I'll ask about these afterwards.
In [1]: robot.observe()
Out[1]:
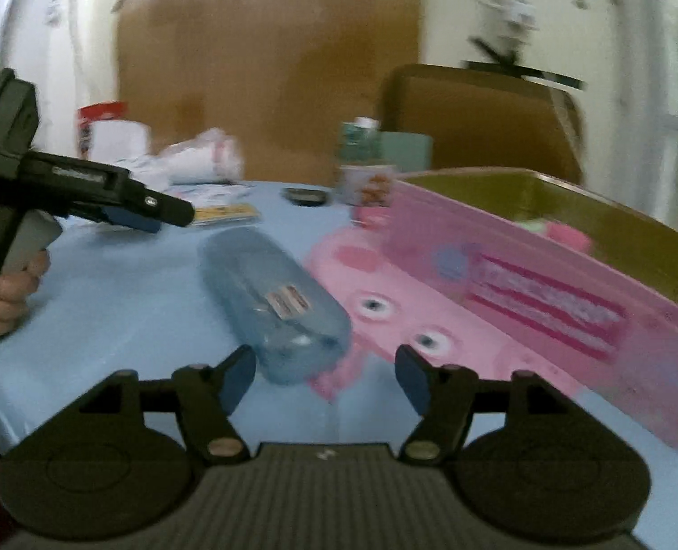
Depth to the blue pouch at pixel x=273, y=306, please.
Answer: 14.8cm
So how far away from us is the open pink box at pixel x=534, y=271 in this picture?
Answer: 17.0cm
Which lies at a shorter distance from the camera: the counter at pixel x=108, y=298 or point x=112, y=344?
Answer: point x=112, y=344
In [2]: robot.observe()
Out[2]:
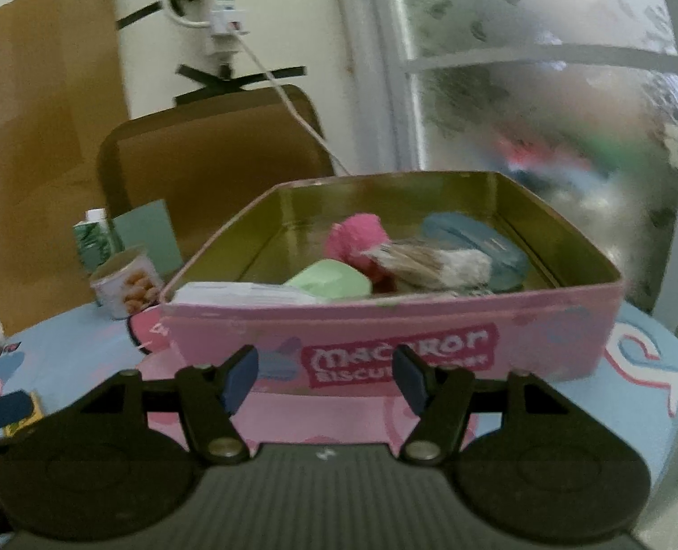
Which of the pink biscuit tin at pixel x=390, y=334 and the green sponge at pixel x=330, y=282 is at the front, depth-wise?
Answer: the pink biscuit tin
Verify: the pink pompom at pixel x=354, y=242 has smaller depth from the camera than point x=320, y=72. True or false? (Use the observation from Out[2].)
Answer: true
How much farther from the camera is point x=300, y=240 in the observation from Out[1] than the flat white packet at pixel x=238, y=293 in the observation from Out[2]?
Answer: 12.1cm
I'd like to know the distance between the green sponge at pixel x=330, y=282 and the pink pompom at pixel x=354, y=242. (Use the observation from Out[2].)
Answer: 4.2cm
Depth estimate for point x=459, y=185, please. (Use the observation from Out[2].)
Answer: 41.3cm
